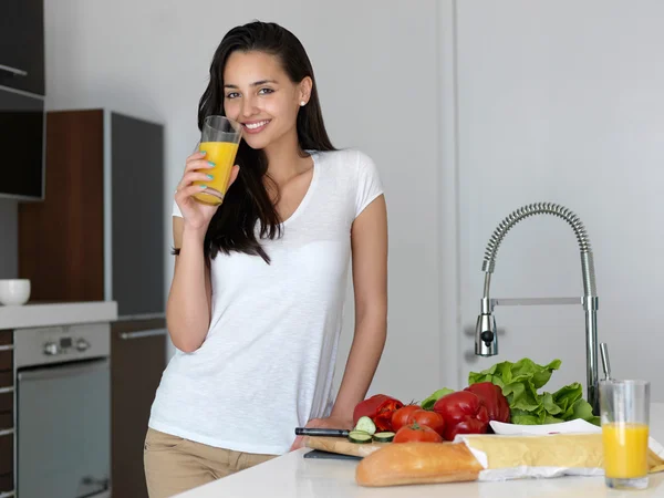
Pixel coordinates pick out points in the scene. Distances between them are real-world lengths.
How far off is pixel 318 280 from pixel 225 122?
1.24ft

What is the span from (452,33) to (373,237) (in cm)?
196

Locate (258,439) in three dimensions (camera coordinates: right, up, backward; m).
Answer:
(-0.14, -0.36, -1.79)

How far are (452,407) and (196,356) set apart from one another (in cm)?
62

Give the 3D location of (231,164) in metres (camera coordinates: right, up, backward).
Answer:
(-0.18, 0.15, -1.69)

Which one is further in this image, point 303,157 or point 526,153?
point 526,153

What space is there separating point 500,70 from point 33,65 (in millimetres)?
1841

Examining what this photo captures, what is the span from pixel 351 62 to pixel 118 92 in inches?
44.8

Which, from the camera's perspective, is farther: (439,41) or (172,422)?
(439,41)

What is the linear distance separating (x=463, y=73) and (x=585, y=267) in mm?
1958

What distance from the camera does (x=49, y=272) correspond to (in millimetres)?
3986

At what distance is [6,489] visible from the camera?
3.20m

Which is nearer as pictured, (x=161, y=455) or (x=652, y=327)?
(x=161, y=455)

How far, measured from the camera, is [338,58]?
395 centimetres

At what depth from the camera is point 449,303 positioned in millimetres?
3709

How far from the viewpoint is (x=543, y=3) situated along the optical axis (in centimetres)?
356

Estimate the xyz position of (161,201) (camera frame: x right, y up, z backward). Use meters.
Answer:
(-0.76, 0.21, -4.21)

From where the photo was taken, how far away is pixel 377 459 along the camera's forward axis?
1.19m

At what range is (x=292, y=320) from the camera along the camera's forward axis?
5.98 feet

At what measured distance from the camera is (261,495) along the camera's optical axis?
1.15 m

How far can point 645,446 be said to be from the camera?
115 cm
